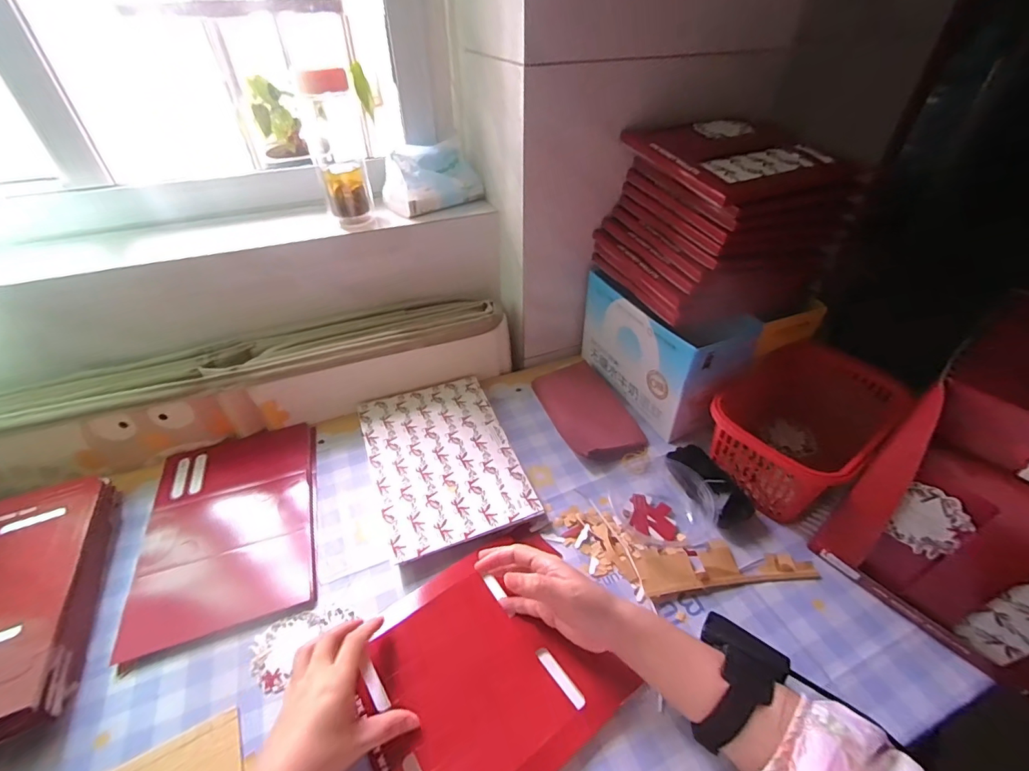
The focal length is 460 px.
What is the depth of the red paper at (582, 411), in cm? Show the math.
Edge pixels: (553, 371), (619, 458)
True size ~ 16.1 cm
Size in the image = sqrt((619 - 553)**2 + (458 - 371)**2) = 109 px
Distance = focal length * true size / size in the image = 460 * 16.1 / 109 = 67.9 cm
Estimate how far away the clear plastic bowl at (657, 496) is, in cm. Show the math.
Edge pixels: (651, 459), (711, 540)
True size ~ 12.0 cm
Size in the image = sqrt((711 - 651)**2 + (540 - 459)**2) = 101 px
Distance = focal length * true size / size in the image = 460 * 12.0 / 101 = 54.7 cm
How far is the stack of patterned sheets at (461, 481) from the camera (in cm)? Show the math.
Edge pixels: (419, 388), (471, 540)
True size ~ 20.9 cm
Size in the image = sqrt((471 - 419)**2 + (540 - 388)**2) = 161 px
Distance = focal length * true size / size in the image = 460 * 20.9 / 161 = 59.7 cm
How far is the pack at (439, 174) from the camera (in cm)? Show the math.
Edge pixels: (382, 189), (484, 189)
True size ~ 15.0 cm
Size in the image = 484 - 382 = 102 px
Distance = focal length * true size / size in the image = 460 * 15.0 / 102 = 67.6 cm
